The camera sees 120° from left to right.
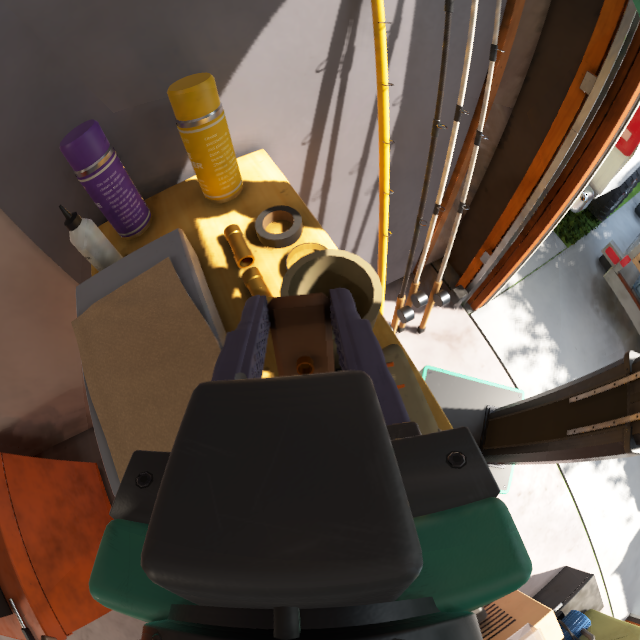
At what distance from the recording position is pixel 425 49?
0.432 m

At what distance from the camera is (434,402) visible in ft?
1.027

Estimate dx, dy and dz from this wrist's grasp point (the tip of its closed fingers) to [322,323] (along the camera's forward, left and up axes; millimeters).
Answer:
(-5, -13, -10)

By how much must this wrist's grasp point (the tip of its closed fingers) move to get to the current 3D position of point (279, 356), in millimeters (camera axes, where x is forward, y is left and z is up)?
(5, 12, -29)

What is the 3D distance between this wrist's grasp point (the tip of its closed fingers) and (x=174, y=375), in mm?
165

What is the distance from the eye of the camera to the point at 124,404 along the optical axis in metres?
0.247

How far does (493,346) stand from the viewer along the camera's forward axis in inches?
50.83

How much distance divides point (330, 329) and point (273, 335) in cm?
3.2

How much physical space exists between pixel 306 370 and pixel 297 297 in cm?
4.4

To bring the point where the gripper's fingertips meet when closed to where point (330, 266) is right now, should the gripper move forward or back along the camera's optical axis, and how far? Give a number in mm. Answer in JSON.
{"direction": "forward", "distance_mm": 108}

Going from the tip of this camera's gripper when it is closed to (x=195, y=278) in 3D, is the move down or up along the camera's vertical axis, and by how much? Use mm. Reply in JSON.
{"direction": "up", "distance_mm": 37}

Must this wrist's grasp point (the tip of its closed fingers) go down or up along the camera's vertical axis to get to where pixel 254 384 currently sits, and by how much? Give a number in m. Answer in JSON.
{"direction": "down", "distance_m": 0.019}

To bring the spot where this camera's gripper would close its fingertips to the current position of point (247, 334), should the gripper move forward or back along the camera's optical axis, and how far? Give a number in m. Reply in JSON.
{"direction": "back", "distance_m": 0.042}

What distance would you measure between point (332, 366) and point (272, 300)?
2.14 inches

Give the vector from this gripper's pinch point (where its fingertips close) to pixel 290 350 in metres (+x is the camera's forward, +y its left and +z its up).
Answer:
(0.002, 0.005, -0.025)

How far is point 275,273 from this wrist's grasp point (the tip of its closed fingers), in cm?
22.6

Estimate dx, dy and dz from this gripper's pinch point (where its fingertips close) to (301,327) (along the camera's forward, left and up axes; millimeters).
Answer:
(-5, -2, -12)

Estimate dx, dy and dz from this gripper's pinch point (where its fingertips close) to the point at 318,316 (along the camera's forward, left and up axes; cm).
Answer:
(-0.7, -1.1, -0.6)

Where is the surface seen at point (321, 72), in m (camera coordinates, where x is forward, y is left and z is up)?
(0.421, -0.003, 0.440)

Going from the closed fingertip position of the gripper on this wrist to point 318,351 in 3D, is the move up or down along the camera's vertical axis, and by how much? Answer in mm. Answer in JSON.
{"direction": "down", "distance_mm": 26}
